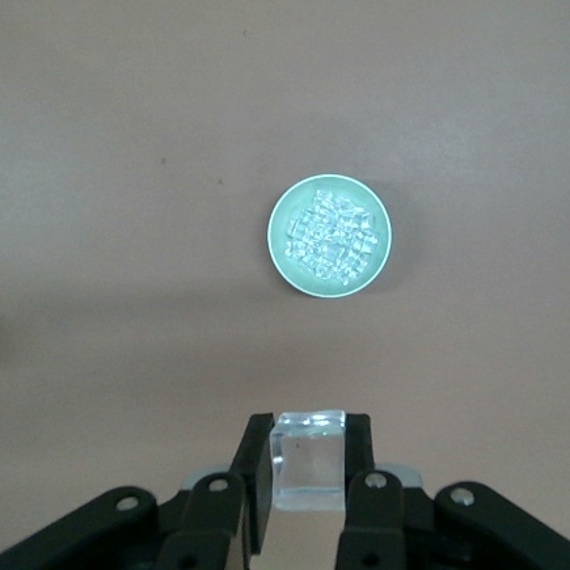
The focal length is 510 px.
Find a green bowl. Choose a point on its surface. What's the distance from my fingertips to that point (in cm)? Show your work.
Where the fingertips would meet: pixel (308, 442), depth ≈ 16.4 cm
Green bowl: pixel (300, 195), depth ≈ 56.8 cm
Forward = object depth − fingertip depth = 56.8 − 16.4 = 40.4 cm
Right of the fingertips ≈ -3.6 cm
Down from the fingertips ≈ -12.9 cm
Distance = √(forward² + right² + down²) = √(40.4² + (-3.6)² + (-12.9)²) = 42.6 cm
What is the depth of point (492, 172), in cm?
59.5
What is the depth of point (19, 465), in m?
0.636
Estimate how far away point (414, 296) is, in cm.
61.1
